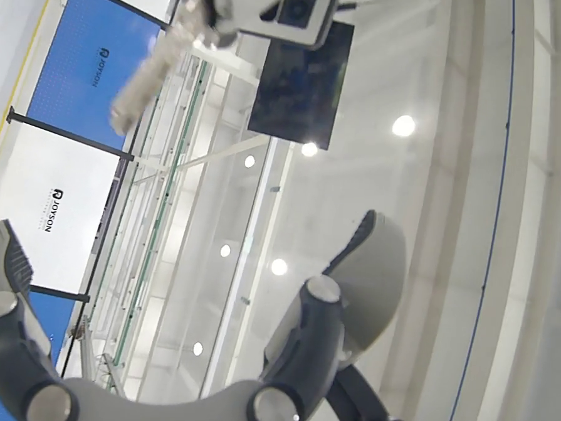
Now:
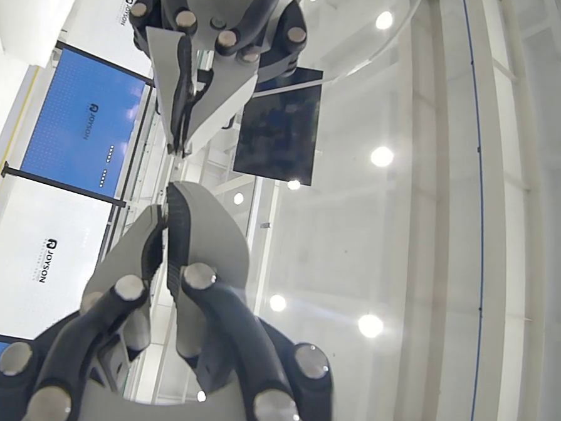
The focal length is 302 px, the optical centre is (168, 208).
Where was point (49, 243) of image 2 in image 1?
[55, 193]
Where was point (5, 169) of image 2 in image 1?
[11, 114]
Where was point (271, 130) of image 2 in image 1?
[291, 90]
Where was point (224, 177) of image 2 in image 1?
[237, 137]
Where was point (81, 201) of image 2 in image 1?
[88, 152]
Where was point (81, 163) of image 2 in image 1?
[88, 112]
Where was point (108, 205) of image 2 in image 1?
[116, 158]
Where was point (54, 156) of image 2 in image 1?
[62, 103]
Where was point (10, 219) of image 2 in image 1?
[15, 166]
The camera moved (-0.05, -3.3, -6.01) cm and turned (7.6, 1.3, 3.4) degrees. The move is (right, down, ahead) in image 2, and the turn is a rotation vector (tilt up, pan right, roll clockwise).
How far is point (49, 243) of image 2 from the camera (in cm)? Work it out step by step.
In image 1: (55, 193)
Lens distortion: small
With the camera's turn undone = (55, 193) rotated by (-7.6, -1.3, -3.4) degrees = (47, 240)
Parallax in y = 240 - 243 = -3 px, too small to triangulate
Depth ≈ 284.3 cm
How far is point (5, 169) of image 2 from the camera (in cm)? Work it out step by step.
In image 1: (11, 114)
Lens distortion: small
With the camera's turn undone = (11, 114) rotated by (-7.6, -1.3, -3.4) degrees = (3, 165)
Parallax in y = 165 - 169 = -4 px, too small to triangulate
Depth ≈ 271.9 cm
